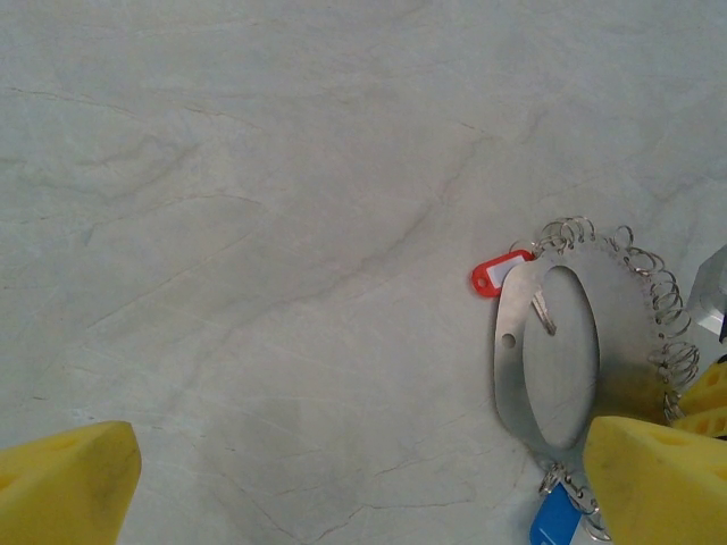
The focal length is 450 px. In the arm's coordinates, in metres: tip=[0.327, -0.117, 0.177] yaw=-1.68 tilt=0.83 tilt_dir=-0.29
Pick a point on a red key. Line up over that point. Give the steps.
Red key: at (500, 274)
Going straight down, the gripper lands at: (302, 443)
Gap right in the picture: about 0.123 m
Gap up in the picture: about 0.102 m
Picture right, in the arm's axes = (cos(yaw), sin(yaw)) = (cos(-1.68), sin(-1.68)) = (-0.109, -0.994)
Picture up, in the arm's axes = (-sin(yaw), cos(yaw)) = (0.994, -0.109)
Move = gap right * picture right + gap up * picture up = 0.123 * (-0.109, -0.994) + 0.102 * (0.994, -0.109) = (0.088, -0.133) m
New position = tip + move = (0.327, -0.117) + (0.088, -0.133) = (0.415, -0.250) m
Distance to move = sqrt(0.088^2 + (-0.133)^2) = 0.159 m
Lined up before moving (within 0.02 m)? 0.159 >= 0.02, so no
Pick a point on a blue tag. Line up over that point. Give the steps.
Blue tag: at (557, 520)
Going straight down, the gripper lands at: (302, 443)
Gap right in the picture: about 0.140 m
Gap up in the picture: about -0.041 m
Picture right, in the arm's axes = (cos(yaw), sin(yaw)) = (cos(-1.68), sin(-1.68)) = (-0.109, -0.994)
Picture up, in the arm's axes = (-sin(yaw), cos(yaw)) = (0.994, -0.109)
Move = gap right * picture right + gap up * picture up = 0.140 * (-0.109, -0.994) + (-0.041) * (0.994, -0.109) = (-0.056, -0.135) m
New position = tip + move = (0.327, -0.117) + (-0.056, -0.135) = (0.271, -0.252) m
Distance to move = sqrt((-0.056)^2 + (-0.135)^2) = 0.146 m
Lined up before moving (within 0.02 m)? 0.146 >= 0.02, so no
